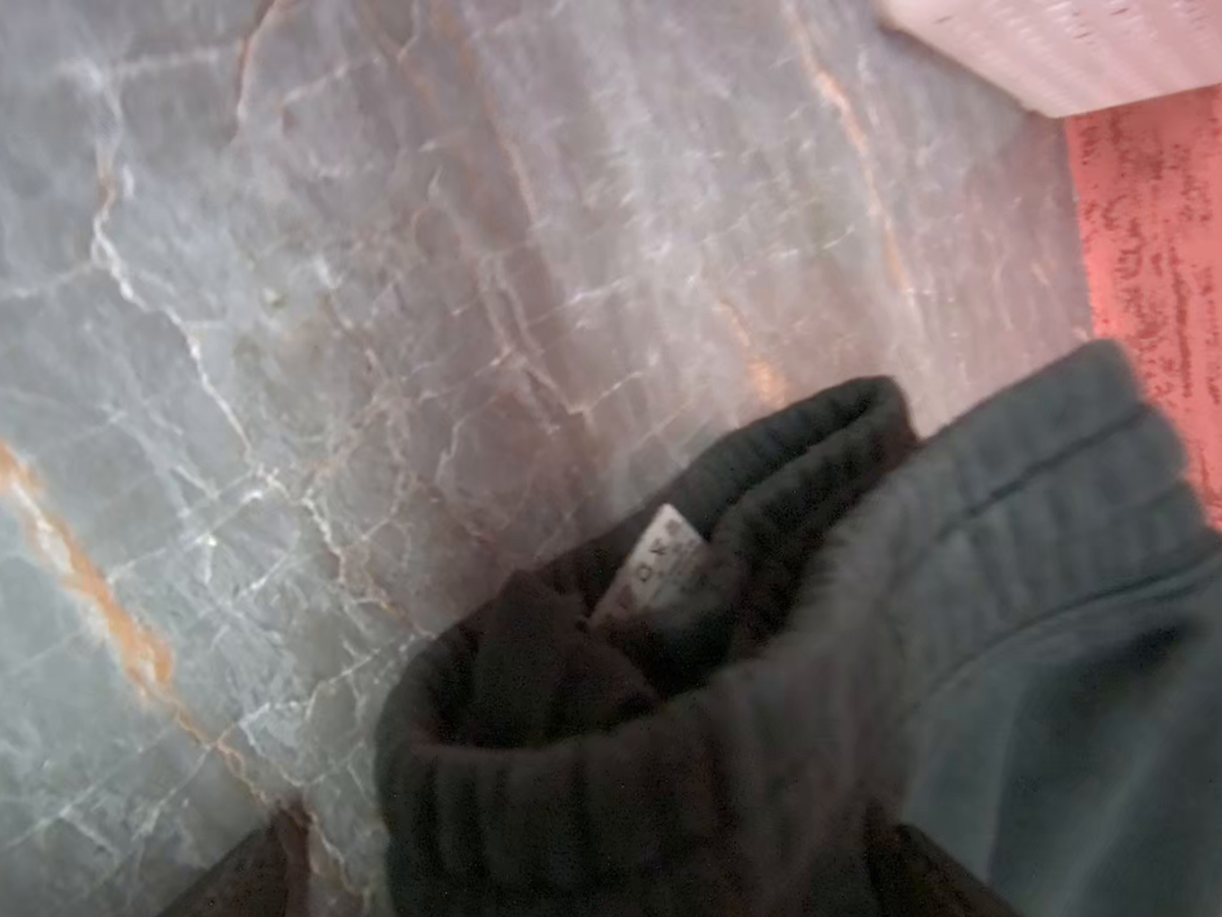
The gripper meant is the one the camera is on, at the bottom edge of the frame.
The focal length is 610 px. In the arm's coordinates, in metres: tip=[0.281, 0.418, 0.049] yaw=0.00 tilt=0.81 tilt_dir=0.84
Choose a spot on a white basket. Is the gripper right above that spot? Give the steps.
White basket: pixel (1070, 54)
Spot straight below the gripper: (464, 805)
Gap right in the picture ≈ 0.246 m
Gap up in the picture ≈ 0.245 m
Picture right, in the arm's axes = (cos(yaw), sin(yaw)) = (cos(0.00), sin(0.00)) = (1.000, 0.000)
Picture up, in the arm's axes = (-sin(yaw), cos(yaw)) = (0.000, 1.000)
Move = gap right × picture right + gap up × picture up = 0.246 × (1.000, 0.000) + 0.245 × (0.000, 1.000) = (0.246, 0.245) m
Goal = tip + move = (0.281, 0.418) + (0.246, 0.245) = (0.527, 0.663) m
Distance to move = √(0.246² + 0.245²) = 0.347 m
Lined up (within 0.02 m)? 0.347 ≥ 0.02, so no
